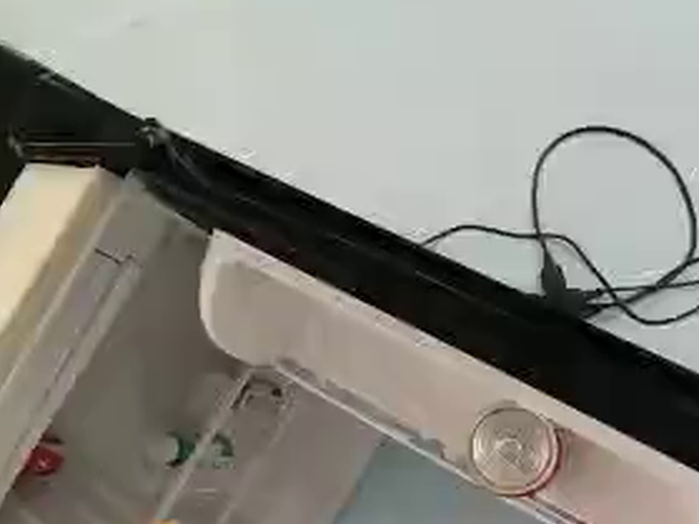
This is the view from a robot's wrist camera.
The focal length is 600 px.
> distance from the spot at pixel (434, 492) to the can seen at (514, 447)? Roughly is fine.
29 inches
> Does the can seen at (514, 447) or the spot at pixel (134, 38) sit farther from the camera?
The spot at pixel (134, 38)
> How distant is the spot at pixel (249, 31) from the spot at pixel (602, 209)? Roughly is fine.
34 inches
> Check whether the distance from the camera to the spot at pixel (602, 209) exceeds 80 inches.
No
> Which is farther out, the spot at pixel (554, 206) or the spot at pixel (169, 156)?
The spot at pixel (554, 206)
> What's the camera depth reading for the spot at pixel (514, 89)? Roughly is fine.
49 inches
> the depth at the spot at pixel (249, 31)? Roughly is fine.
59 inches
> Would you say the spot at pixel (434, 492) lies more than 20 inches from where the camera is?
Yes
